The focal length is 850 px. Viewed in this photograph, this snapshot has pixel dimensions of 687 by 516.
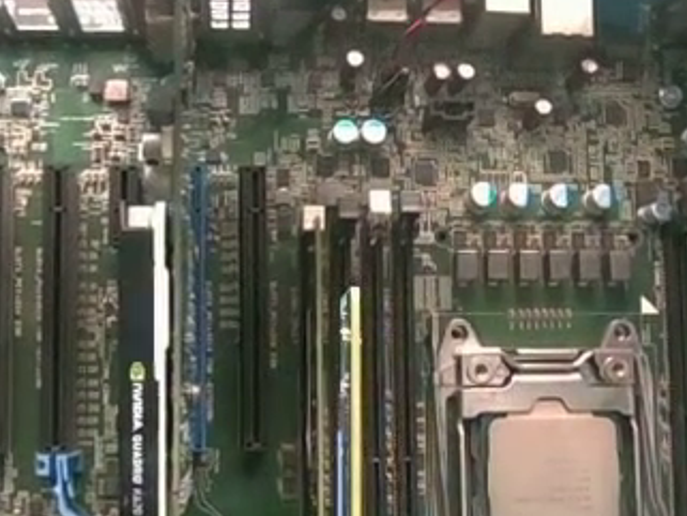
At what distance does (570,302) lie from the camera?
28.9 cm

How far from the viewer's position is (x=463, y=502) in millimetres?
267

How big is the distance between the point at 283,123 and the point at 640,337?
14.0 cm

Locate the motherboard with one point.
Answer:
[150, 135]

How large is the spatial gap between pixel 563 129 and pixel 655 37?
0.05 metres

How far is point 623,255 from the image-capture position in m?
0.29

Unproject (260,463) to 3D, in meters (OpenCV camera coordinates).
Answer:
(-0.027, 0.066, 0.266)

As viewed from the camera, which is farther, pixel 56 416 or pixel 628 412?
pixel 628 412

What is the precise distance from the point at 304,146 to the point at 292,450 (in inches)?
3.93

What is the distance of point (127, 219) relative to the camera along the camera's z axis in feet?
0.69

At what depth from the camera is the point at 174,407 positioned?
7.97 inches

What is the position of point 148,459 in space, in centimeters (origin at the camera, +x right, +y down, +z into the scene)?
(-4.6, 4.7, 19.5)

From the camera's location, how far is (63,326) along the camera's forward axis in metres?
0.26

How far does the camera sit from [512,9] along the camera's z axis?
0.896 feet

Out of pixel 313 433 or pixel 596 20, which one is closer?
pixel 313 433

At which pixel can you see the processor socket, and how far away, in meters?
(548, 474), 0.271 meters

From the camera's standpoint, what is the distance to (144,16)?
0.851ft

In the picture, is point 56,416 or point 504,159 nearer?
point 56,416

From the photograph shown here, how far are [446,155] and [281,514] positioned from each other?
0.429 feet
